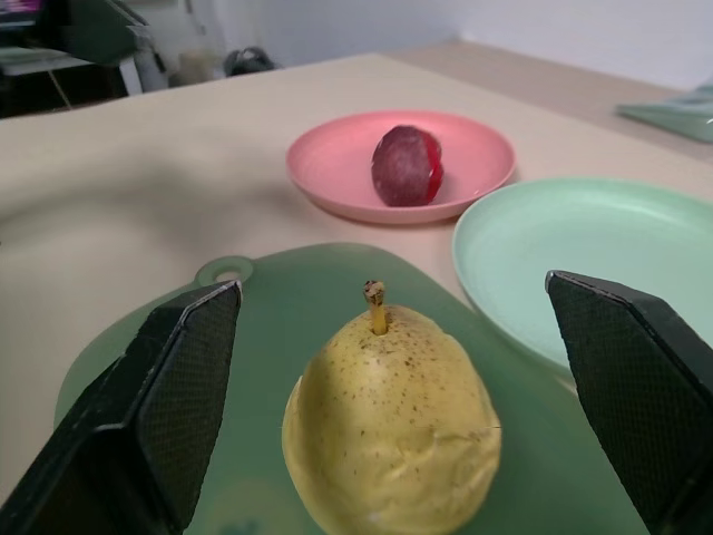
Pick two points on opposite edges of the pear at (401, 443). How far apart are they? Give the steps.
Actual size ≈ 6.8 cm
Edge pixels: (304, 371), (481, 502)
Apparent size = √((481 − 304)² + (502 − 371)²) = 220 px
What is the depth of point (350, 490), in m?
0.118
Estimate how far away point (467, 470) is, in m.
0.127
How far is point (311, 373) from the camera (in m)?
0.132
